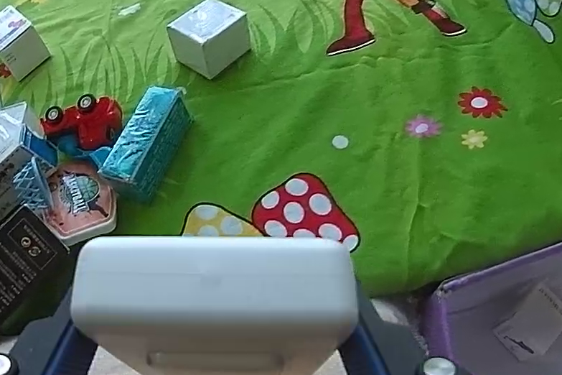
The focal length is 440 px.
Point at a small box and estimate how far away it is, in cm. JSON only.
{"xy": [210, 36], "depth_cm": 29.5}
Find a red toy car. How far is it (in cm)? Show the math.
Position in the image: (95, 120)
Endpoints: (77, 101), (91, 150)
Size in the image = sqrt((91 - 77)^2 + (150 - 101)^2) = 51 px
True size: about 3.4 cm
Depth = focal length * true size / size in the image = 440 * 3.4 / 51 = 29.3 cm
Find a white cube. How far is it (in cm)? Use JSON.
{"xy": [11, 33], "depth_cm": 35.0}
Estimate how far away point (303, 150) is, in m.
0.274
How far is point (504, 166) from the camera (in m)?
0.236
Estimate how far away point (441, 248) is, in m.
0.221
